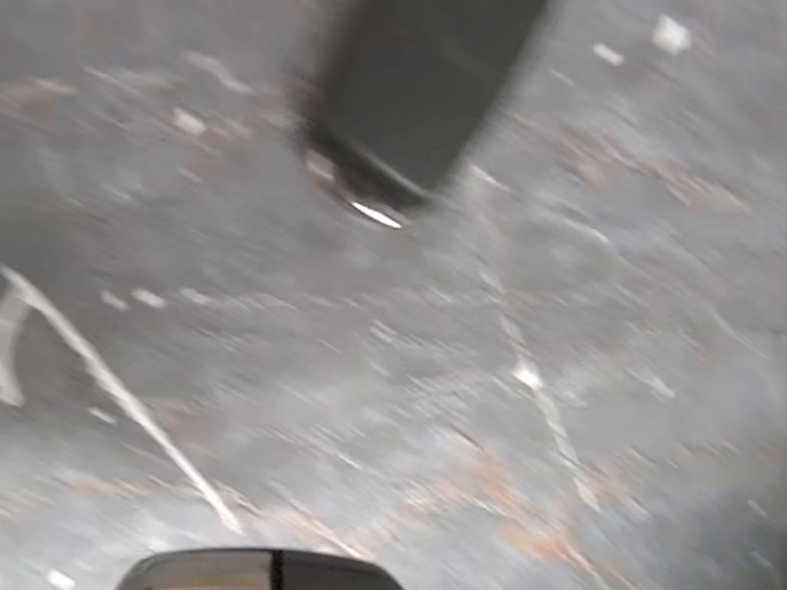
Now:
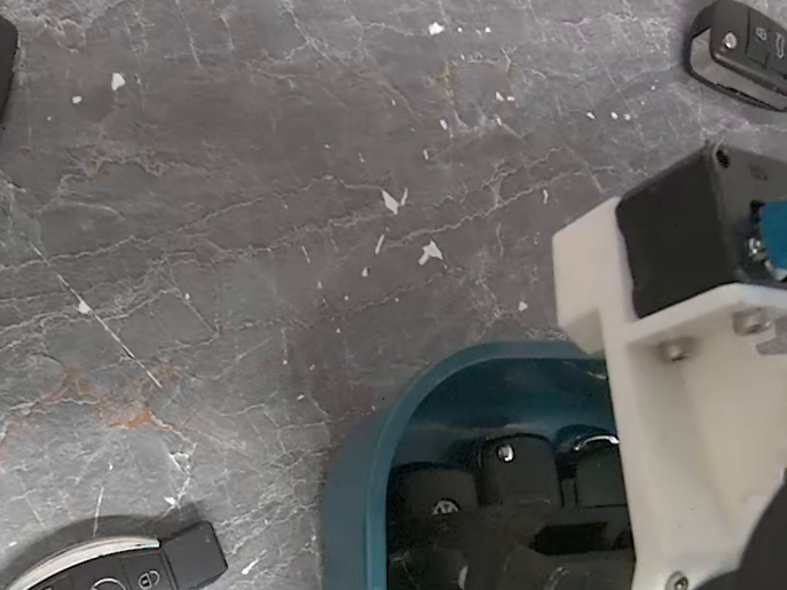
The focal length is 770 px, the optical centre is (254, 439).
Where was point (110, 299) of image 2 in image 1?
[564, 372]
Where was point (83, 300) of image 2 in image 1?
[529, 366]
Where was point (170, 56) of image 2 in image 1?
[756, 9]
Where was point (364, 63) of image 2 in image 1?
out of view
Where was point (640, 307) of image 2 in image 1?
moved
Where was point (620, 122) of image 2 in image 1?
out of view
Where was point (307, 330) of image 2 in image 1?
out of view
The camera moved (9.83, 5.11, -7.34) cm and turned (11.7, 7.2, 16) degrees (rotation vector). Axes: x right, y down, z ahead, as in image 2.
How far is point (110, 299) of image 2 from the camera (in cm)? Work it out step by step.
In image 1: (564, 372)
Lens distortion: small, but non-square pixels can throw off triangulation
Depth ~ 26.5 cm
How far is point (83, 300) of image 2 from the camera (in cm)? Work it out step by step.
In image 1: (529, 366)
Lens distortion: small, but non-square pixels can throw off triangulation
Depth ~ 26.1 cm
